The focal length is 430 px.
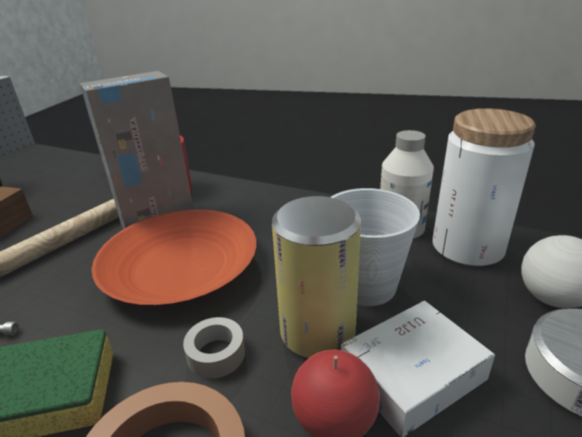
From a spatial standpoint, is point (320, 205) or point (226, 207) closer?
point (320, 205)

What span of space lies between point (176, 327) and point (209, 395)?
0.346ft

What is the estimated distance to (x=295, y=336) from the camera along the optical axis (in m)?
0.344

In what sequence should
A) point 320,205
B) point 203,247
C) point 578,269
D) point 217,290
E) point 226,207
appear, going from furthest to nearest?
point 226,207 → point 203,247 → point 217,290 → point 578,269 → point 320,205

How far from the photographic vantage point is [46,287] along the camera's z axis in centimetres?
45.0

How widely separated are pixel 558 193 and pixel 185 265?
2.077m

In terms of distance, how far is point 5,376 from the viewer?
316 millimetres

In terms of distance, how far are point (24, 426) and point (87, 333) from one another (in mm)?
76

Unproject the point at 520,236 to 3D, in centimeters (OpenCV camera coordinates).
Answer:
(26.5, 2.1, 49.2)

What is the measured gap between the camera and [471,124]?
0.390 meters

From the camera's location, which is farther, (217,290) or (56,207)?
(56,207)

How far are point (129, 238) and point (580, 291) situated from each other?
45.0cm

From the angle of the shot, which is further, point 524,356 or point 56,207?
point 56,207

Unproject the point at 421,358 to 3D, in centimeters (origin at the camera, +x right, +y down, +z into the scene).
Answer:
(9.6, 10.3, 31.4)

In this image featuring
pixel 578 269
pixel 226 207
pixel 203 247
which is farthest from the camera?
pixel 226 207

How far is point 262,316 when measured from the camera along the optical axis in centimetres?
39.9

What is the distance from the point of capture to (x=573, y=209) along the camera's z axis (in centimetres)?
188.2

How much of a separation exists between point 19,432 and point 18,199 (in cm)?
35.3

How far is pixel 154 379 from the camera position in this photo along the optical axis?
344 mm

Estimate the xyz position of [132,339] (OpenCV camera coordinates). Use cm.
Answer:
(-14.3, 10.8, 38.2)

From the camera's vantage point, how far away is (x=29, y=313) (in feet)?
1.366

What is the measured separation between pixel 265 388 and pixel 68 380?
14.5cm

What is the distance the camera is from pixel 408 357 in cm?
31.5
